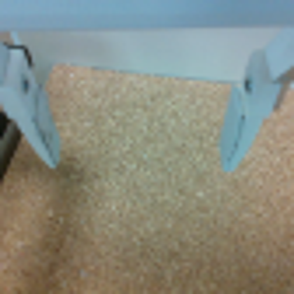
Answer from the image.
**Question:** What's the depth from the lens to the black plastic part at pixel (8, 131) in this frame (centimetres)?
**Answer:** That's 38.1 centimeters.

